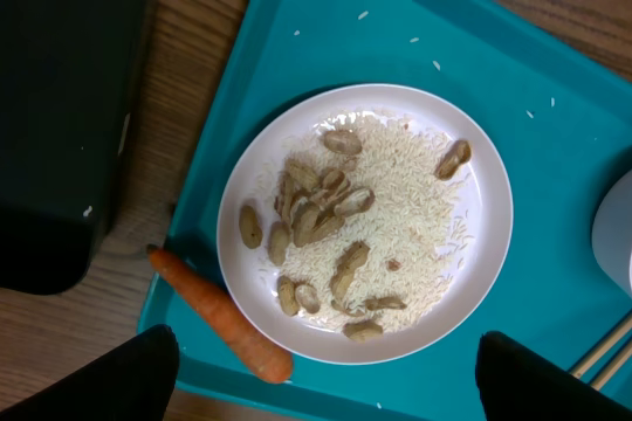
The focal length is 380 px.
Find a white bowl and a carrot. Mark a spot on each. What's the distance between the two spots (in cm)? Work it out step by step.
White bowl: at (321, 345), depth ~ 26.3 cm
Carrot: at (266, 358), depth ~ 24.5 cm
Difference across the image ~ 3.5 cm
Depth difference = 26.3 - 24.5 = 1.8 cm
Total distance = sqrt(difference across the image**2 + depth difference**2) = sqrt(3.5**2 + 1.8**2) = 3.9 cm
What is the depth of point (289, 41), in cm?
21.2
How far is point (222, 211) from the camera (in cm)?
22.0
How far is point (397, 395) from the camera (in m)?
0.31
